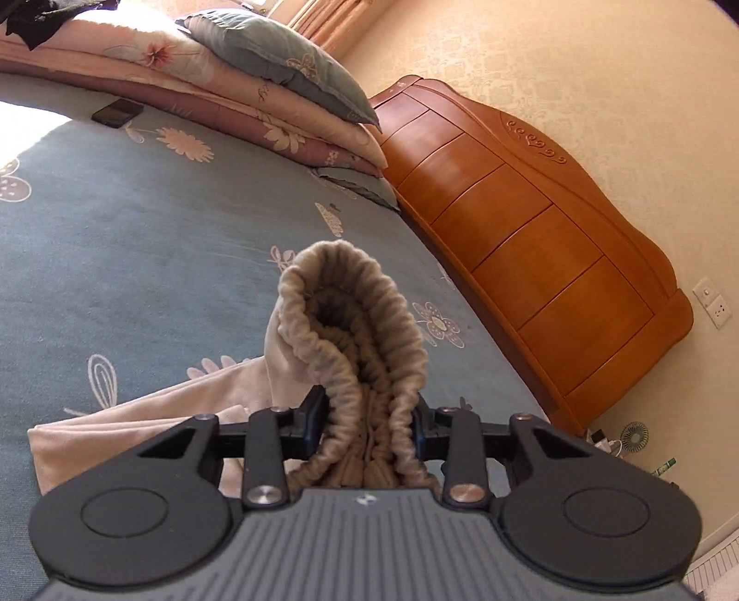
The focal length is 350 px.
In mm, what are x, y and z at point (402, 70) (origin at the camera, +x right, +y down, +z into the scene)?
(215, -1427, 1670)

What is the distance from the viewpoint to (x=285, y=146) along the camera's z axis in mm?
934

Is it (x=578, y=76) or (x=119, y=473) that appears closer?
(x=119, y=473)

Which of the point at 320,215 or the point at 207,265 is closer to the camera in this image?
the point at 207,265

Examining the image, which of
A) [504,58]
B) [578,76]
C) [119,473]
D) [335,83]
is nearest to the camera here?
[119,473]

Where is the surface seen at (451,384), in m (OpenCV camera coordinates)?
(0.167, 0.141, 0.650)

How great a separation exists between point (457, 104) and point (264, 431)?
1647mm

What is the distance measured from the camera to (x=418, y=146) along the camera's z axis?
1354 mm

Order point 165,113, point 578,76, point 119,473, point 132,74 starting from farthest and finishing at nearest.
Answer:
point 578,76, point 165,113, point 132,74, point 119,473

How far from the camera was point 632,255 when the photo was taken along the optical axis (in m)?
0.848

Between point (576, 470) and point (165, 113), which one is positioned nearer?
point (576, 470)

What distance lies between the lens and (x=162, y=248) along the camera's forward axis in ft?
1.265

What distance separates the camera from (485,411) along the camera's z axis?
66.2 centimetres

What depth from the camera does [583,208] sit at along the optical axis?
37.92 inches

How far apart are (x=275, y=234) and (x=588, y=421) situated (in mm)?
955

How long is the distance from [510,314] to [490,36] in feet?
4.926

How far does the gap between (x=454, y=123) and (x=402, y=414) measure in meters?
1.515

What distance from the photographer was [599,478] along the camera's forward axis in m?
0.056

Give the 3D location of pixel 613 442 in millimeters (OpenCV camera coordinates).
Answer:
(773, 405, 812)

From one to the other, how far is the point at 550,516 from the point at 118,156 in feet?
2.164

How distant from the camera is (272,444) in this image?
0.264 ft

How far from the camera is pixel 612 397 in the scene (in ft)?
2.563

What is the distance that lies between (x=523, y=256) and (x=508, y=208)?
0.192 meters
